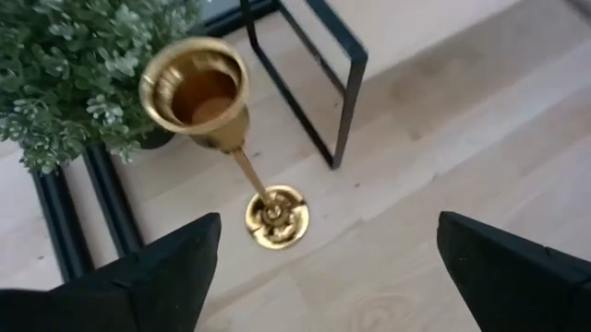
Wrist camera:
TCP approach offset of the brass candlestick near column 196, row 82: 14mm
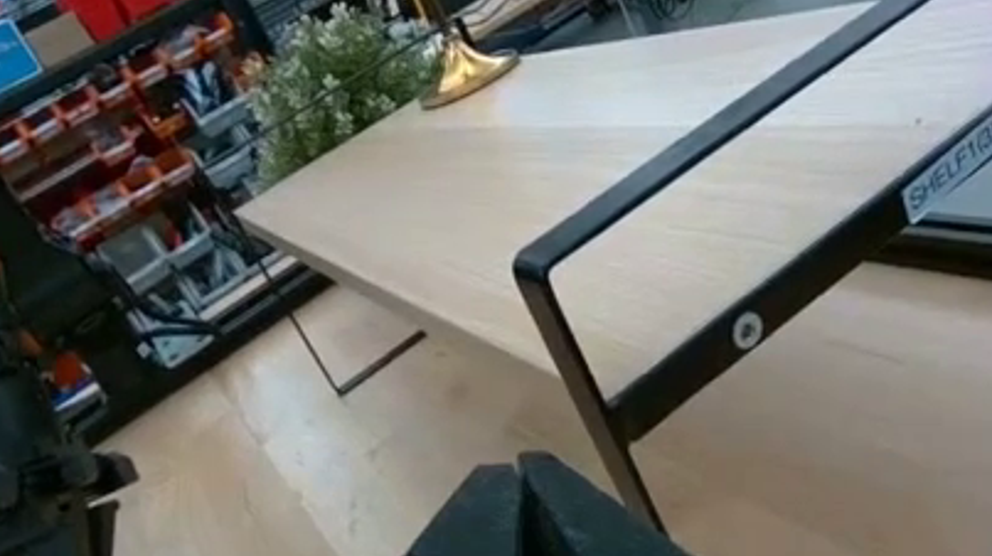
TCP approach offset of the brass candlestick near column 471, row 70: 412mm
